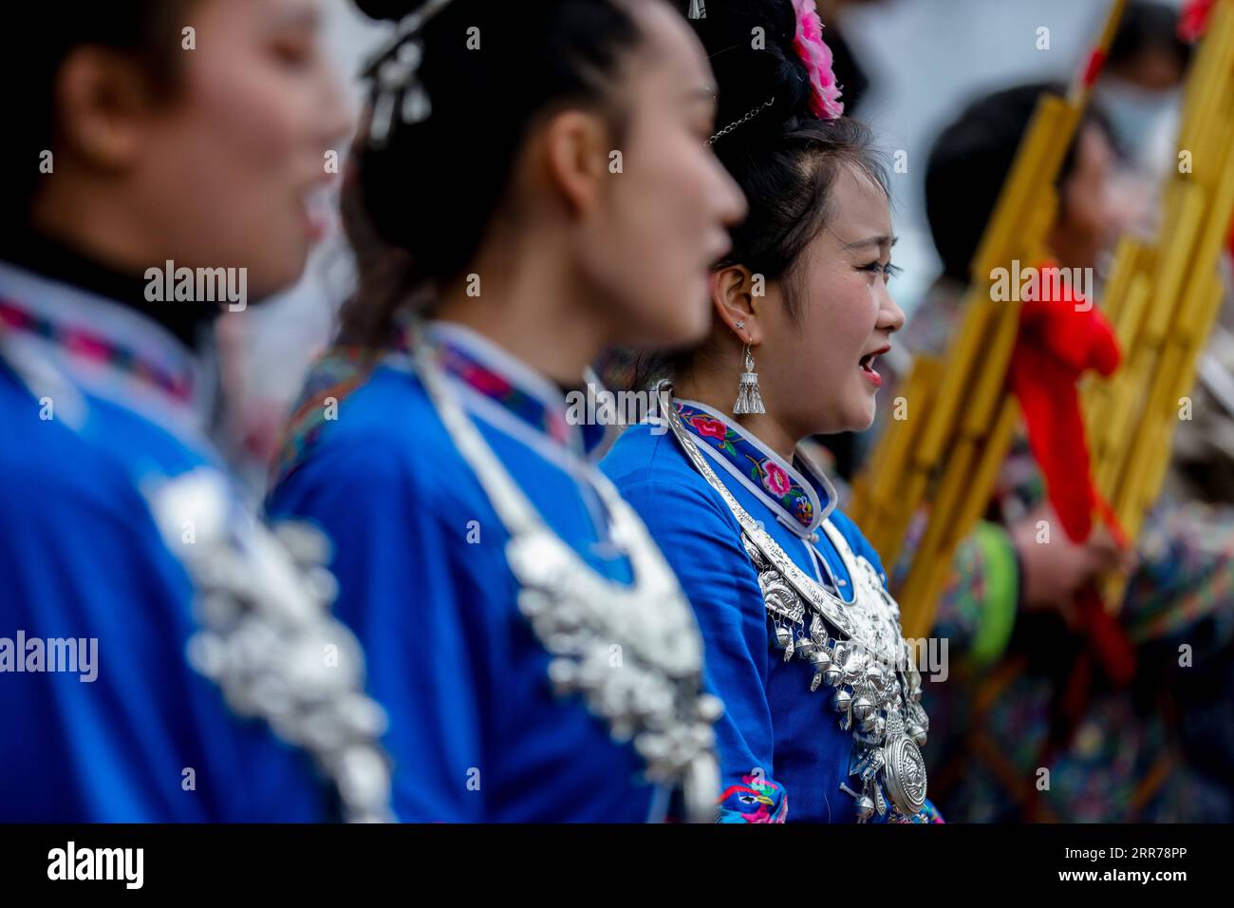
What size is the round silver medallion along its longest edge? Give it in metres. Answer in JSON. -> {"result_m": 0.06}
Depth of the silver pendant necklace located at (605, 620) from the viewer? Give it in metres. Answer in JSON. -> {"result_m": 1.53}
